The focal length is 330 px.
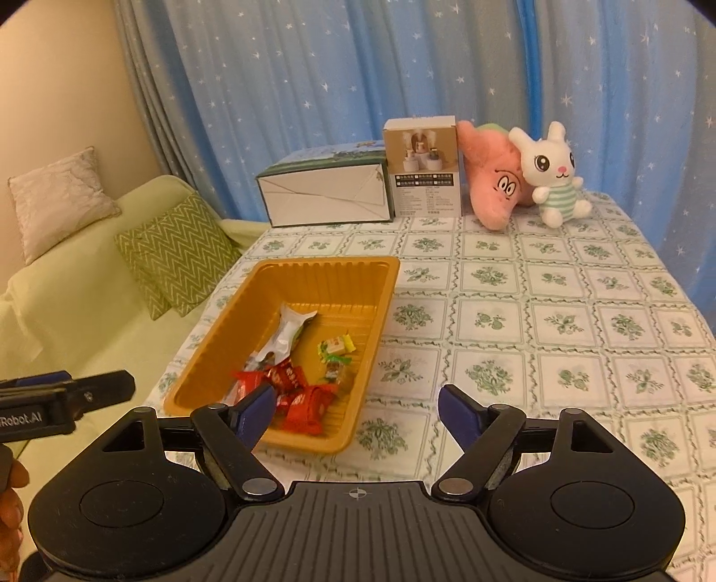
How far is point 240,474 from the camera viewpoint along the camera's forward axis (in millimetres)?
60

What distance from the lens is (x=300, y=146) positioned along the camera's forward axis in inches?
39.90

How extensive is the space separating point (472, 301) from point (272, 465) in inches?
12.48

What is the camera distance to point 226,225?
128.3 centimetres

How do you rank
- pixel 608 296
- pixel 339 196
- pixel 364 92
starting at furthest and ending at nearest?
pixel 364 92, pixel 339 196, pixel 608 296

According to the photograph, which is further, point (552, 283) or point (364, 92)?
point (364, 92)

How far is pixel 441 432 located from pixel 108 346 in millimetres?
1318

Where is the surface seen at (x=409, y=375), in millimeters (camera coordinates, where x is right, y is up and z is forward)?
(59, -73, 365)

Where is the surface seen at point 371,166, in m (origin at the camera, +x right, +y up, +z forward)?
(0.026, 0.261, 0.569)

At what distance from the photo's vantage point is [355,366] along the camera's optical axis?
387 millimetres

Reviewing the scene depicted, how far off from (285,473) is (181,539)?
0.958 feet

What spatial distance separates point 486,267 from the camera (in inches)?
18.55

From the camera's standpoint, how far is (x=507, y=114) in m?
0.60

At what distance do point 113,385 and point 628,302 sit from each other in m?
0.56

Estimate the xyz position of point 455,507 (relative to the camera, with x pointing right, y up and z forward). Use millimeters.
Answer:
(18, -36, 51)

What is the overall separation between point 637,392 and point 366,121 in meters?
0.92

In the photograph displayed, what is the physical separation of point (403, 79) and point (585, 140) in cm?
47.5

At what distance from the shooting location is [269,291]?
19.03 inches

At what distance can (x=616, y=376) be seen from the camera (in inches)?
11.40

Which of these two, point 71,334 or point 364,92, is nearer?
point 364,92

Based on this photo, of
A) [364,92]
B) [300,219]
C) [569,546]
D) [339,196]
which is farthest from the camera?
[364,92]

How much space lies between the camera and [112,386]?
14.6cm

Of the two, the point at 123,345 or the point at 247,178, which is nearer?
the point at 123,345
